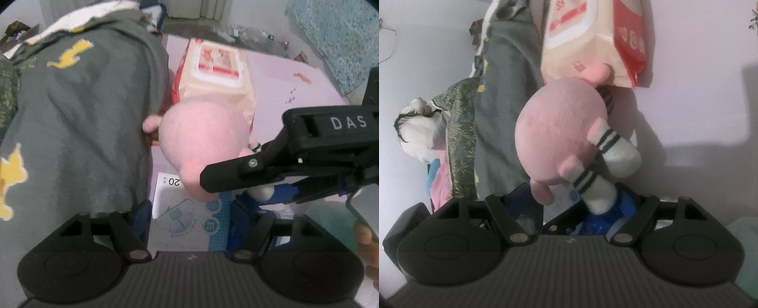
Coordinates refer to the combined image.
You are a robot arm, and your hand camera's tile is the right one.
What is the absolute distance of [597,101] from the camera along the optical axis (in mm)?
123

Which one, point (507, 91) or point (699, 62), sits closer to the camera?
point (699, 62)

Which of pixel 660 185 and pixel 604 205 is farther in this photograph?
pixel 660 185

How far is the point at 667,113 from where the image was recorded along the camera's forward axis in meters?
0.133

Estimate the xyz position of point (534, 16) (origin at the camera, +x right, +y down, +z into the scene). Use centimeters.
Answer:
(-5.7, -19.3, 21.4)

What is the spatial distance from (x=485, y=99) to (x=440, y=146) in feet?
1.723

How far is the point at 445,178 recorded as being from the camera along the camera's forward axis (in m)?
0.457

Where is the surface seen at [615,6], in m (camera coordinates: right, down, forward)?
(0.036, -0.114, 0.111)

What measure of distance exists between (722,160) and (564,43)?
0.562ft

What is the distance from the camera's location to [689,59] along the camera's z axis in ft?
0.369

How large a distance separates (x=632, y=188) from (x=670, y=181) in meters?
0.039

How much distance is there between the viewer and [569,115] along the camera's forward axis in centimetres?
12.4

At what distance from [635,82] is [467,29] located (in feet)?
9.227

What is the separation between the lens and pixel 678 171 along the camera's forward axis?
125 millimetres

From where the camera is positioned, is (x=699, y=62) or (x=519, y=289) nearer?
(x=519, y=289)

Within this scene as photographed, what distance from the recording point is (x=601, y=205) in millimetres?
115

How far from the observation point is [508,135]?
22.6 cm
